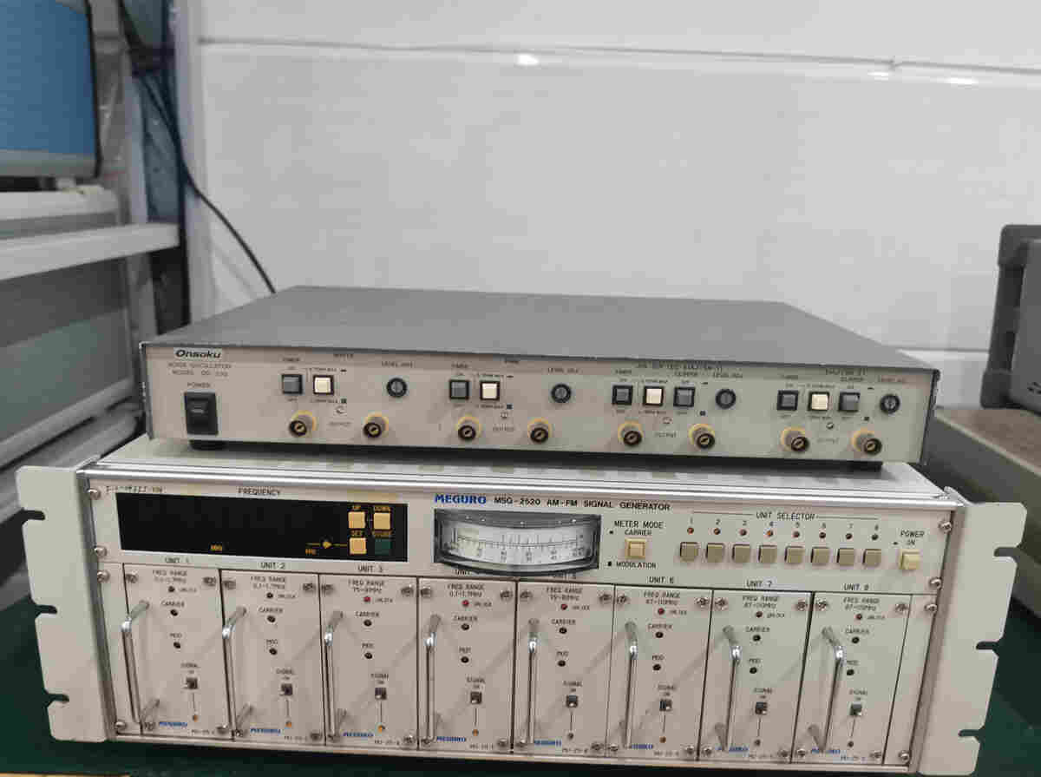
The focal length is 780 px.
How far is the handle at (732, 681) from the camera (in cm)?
38.3
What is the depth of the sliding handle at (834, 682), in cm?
38.3
